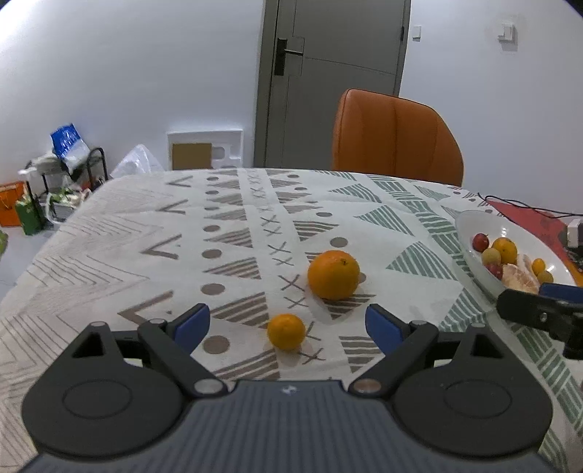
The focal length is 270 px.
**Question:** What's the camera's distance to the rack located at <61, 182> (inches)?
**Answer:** approximately 49.8 in

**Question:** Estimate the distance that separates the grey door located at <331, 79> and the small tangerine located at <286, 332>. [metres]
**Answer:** approximately 1.588 m

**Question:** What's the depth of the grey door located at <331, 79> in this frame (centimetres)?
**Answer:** approximately 136.3 cm

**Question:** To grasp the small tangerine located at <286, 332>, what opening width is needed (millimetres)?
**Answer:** approximately 25 mm

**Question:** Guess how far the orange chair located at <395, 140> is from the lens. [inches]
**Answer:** approximately 28.0 in

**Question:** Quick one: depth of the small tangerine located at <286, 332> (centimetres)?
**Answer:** approximately 16.4 cm

